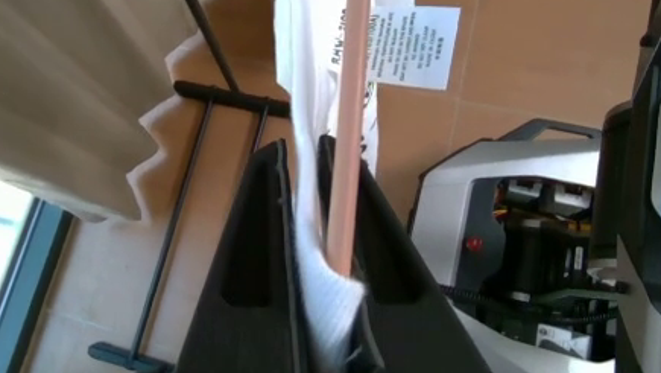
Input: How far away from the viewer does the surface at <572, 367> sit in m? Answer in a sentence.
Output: The depth of the surface at <572, 367> is 0.99 m.
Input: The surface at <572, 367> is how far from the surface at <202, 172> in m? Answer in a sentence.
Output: Going straight from the surface at <202, 172> to the surface at <572, 367> covers 0.95 m.
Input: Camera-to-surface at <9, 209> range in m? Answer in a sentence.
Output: Judging by eye, the surface at <9, 209> is 1.24 m from the camera.
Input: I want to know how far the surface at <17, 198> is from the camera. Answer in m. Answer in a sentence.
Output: The distance between the lens and the surface at <17, 198> is 1.26 m.
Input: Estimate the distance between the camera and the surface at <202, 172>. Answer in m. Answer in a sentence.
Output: The scene depth at the surface at <202, 172> is 1.32 m.
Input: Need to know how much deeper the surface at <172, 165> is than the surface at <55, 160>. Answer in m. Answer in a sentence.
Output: The extra depth of the surface at <172, 165> over the surface at <55, 160> is 0.43 m.
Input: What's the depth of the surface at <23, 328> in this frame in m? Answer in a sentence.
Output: The depth of the surface at <23, 328> is 1.21 m.
